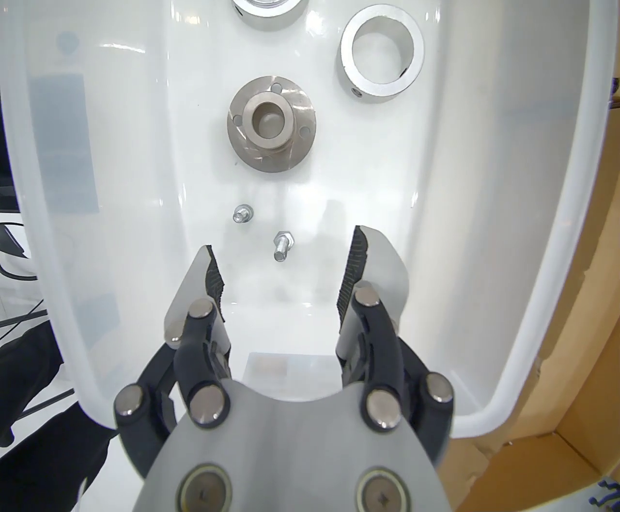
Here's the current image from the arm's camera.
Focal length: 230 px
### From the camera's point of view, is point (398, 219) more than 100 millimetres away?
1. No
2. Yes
2

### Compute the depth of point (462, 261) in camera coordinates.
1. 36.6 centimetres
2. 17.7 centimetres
2

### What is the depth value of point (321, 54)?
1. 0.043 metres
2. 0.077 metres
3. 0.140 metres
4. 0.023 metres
3

